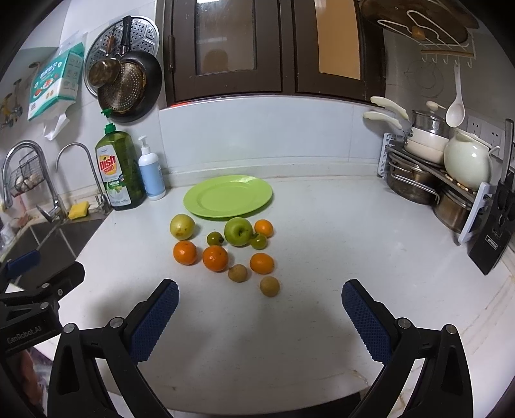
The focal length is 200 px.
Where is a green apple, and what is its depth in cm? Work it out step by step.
Position in the image: (238, 228)
Endpoints: (231, 244), (244, 218)
Size in the image = sqrt((244 - 231)^2 + (244 - 218)^2) = 29 px
Real size ≈ 4.8 cm
Depth = focal length * real size / size in the image = 200 * 4.8 / 29 = 33.1 cm
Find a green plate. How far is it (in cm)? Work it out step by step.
Position in the image: (226, 196)
Endpoints: (183, 202), (272, 190)
Size in the image = sqrt((272 - 183)^2 + (202 - 190)^2) = 90 px
Real size ≈ 21.7 cm
Depth = focal length * real size / size in the image = 200 * 21.7 / 90 = 48.2 cm
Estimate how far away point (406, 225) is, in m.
0.380
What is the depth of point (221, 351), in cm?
19.2
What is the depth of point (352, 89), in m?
0.514
